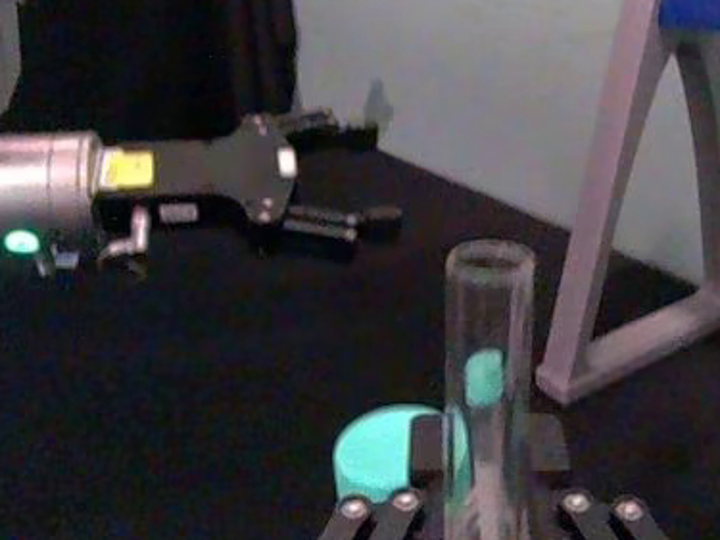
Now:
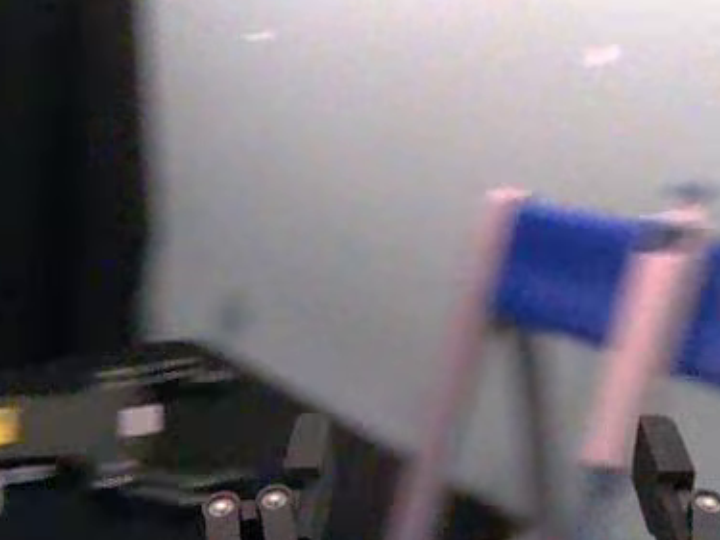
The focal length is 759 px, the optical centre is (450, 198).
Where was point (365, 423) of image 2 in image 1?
[514, 202]
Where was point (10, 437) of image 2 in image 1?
[156, 177]
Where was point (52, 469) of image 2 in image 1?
[199, 208]
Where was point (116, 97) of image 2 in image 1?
out of view
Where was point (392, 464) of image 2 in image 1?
[542, 239]
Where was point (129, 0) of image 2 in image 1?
out of view
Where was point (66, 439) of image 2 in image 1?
[205, 176]
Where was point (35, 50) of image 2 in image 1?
out of view
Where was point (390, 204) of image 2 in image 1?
out of view
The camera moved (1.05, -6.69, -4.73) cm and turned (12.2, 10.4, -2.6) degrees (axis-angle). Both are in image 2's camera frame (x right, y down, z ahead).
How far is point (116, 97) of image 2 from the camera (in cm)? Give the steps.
In image 1: out of view, so can't triangulate
Estimated depth ≈ 96.3 cm
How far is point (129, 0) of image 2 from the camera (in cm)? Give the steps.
In image 1: out of view, so can't triangulate
Estimated depth ≈ 96.7 cm
